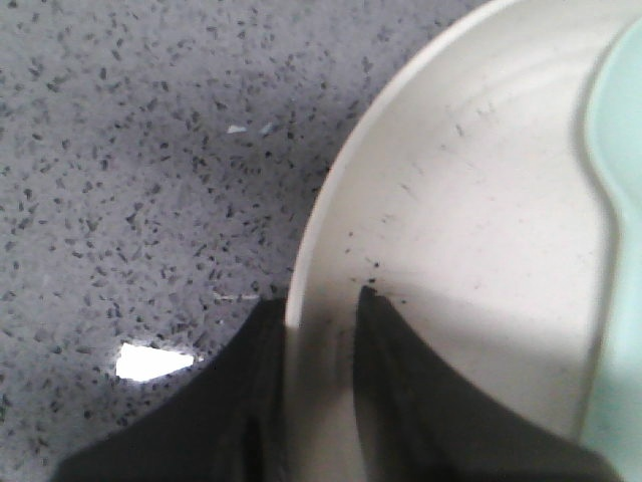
<question>Is it more than 9 centimetres from the camera to the spot at (x=463, y=102)? (yes/no)</question>
<answer>yes</answer>
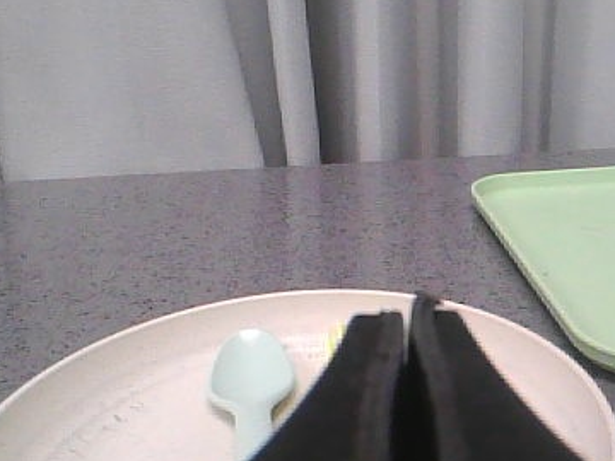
<question>Is it more than 40 centimetres from the camera to the spot at (x=149, y=23)? (yes/no)</question>
<answer>yes</answer>
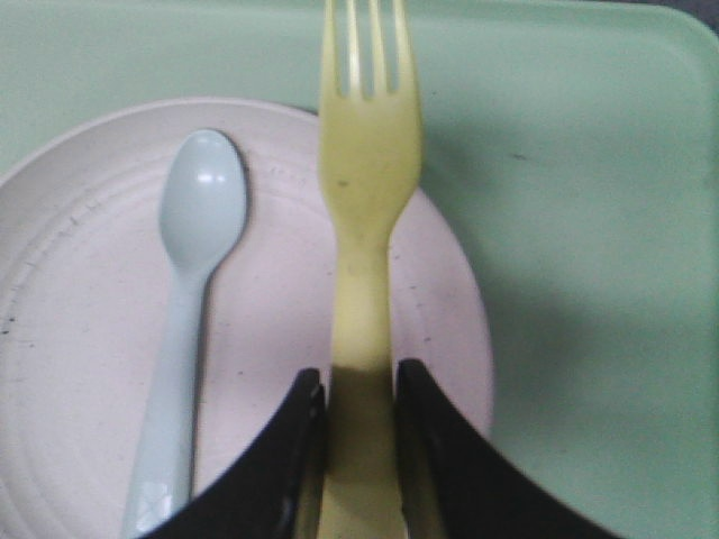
<question>Is it more than 4 centimetres from the camera to the spot at (x=383, y=499)? (yes/no)</question>
<answer>yes</answer>
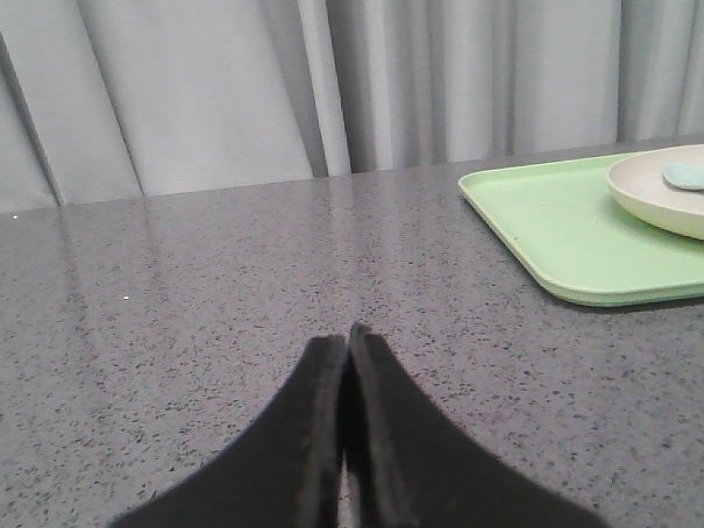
<question>Is it more than 100 centimetres from the camera to the spot at (x=688, y=70)? (yes/no)</question>
<answer>no</answer>
